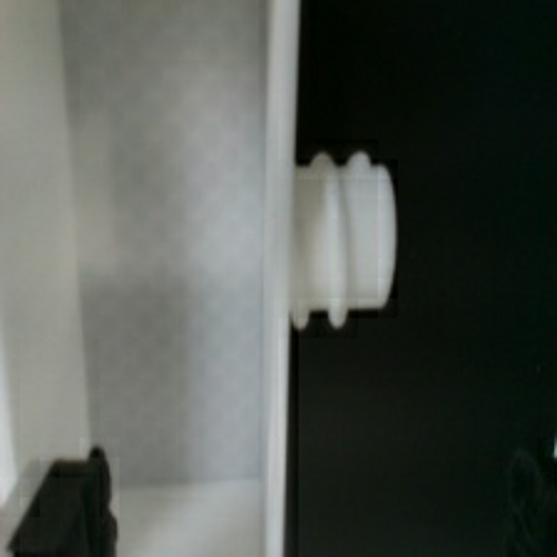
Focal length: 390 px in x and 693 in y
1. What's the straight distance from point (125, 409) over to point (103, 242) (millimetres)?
Approx. 34 millimetres.
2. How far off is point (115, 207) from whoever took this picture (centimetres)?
Approx. 12.5 centimetres.
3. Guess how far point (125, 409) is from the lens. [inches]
Approx. 5.4 inches.
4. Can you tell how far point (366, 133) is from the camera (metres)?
Approx. 0.129 metres.
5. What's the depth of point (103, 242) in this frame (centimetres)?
Approx. 12.7 centimetres.
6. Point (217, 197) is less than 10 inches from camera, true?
Yes.
